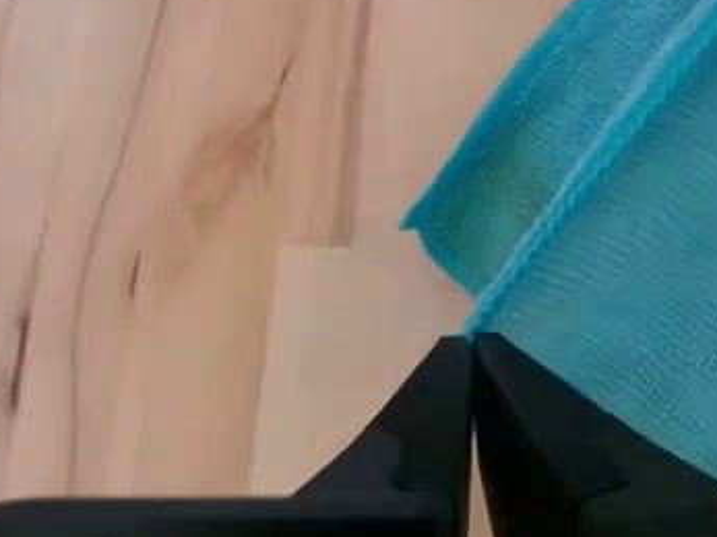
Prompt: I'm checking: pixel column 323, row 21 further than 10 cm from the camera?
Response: Yep

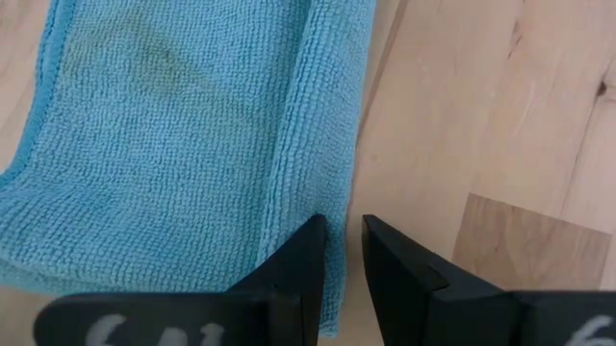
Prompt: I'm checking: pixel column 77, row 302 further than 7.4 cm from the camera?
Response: Nope

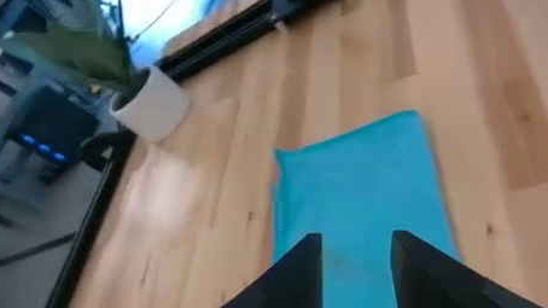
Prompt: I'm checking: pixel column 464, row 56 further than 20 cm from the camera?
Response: Yep

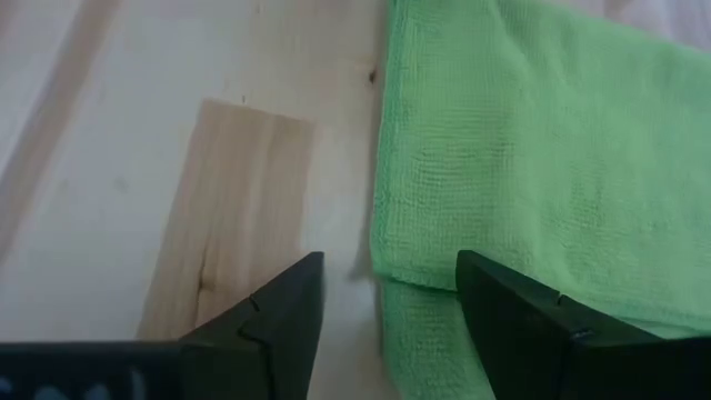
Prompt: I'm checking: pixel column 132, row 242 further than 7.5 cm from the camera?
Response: Yep

